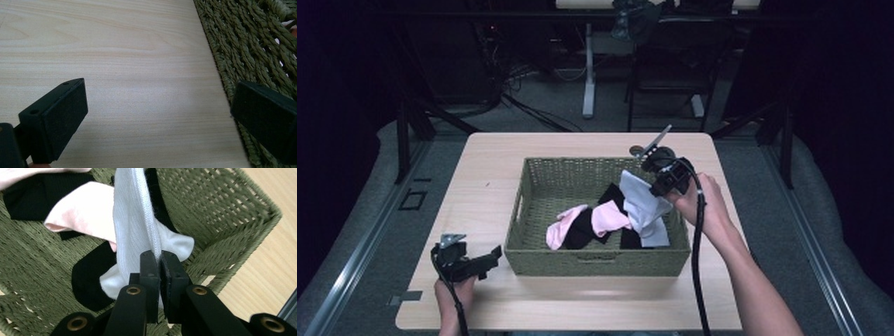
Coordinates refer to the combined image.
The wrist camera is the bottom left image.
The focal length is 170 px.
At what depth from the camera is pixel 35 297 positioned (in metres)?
0.205

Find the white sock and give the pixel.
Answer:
(133, 219)

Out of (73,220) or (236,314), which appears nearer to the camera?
(73,220)

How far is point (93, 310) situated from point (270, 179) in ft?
1.293

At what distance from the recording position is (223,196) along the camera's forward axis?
0.698 ft

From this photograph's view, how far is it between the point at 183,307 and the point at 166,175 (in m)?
0.233

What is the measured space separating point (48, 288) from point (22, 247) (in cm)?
7.3

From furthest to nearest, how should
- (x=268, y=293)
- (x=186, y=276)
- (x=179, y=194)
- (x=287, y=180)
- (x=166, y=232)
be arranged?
(x=287, y=180), (x=268, y=293), (x=179, y=194), (x=166, y=232), (x=186, y=276)

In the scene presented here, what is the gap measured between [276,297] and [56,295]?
1.231ft

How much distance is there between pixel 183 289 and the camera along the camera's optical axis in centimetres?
7.9

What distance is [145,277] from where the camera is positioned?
3.13 inches

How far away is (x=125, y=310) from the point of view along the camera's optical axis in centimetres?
6.0

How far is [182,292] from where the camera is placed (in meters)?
0.079

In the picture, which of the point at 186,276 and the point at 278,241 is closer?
the point at 186,276

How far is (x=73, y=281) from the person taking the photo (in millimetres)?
240

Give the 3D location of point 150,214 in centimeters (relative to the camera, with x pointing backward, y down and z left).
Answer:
(-10.2, -2.3, -0.1)

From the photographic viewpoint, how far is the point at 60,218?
21.3cm

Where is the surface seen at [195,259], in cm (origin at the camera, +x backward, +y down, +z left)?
(-27.7, 1.3, -7.6)
